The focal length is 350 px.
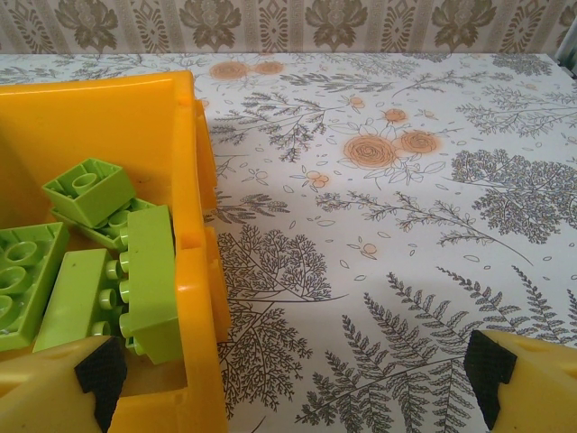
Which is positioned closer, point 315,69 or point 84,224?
point 84,224

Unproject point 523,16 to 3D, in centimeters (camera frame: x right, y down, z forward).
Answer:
(25.9, -22.2, 38.7)

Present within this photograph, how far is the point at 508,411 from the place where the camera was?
78 mm

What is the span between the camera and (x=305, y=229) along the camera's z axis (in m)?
0.220

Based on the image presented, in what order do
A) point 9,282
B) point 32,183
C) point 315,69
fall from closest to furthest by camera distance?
point 9,282 → point 32,183 → point 315,69

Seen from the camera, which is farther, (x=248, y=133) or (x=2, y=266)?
(x=248, y=133)

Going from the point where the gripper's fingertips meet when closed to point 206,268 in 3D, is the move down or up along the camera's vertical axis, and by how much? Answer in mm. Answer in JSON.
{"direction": "up", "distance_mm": 19}

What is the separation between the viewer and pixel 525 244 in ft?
0.689

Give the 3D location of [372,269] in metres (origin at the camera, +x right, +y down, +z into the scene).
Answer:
(0.046, 0.030, 0.200)

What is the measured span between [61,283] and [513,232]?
0.815 feet

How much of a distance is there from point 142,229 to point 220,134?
14.6 centimetres

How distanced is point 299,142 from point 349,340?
16.0 cm

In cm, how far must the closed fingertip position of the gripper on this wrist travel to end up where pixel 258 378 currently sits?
8.1

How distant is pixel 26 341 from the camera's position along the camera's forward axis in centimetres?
13.5

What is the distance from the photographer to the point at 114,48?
41.5cm

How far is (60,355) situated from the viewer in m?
0.078

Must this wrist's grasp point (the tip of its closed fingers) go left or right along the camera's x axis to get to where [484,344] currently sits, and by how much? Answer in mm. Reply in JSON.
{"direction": "right", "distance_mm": 47}

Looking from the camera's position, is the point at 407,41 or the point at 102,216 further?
the point at 407,41

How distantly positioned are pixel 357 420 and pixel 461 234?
0.127 m

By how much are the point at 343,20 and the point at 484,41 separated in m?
0.169

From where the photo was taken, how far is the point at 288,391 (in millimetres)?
158

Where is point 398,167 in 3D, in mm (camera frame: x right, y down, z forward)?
(79, -36, 258)

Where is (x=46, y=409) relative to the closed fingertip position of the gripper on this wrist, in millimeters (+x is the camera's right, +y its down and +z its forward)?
(-47, 1, -28)

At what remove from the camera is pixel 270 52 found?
1.261 feet

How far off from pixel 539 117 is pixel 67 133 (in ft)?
1.169

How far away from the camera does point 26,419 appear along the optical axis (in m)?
0.061

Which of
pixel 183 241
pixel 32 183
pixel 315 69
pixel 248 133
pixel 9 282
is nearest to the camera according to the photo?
pixel 183 241
